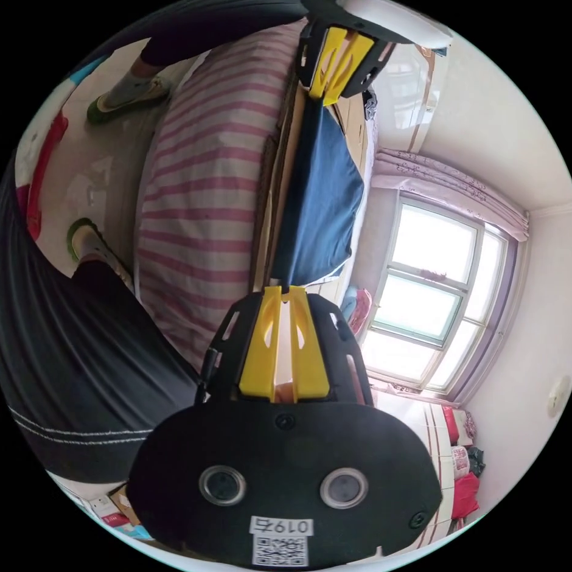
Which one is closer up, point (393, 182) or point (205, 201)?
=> point (205, 201)
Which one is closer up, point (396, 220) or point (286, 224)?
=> point (286, 224)
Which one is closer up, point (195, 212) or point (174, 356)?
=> point (174, 356)
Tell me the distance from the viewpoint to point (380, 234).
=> 2777 mm
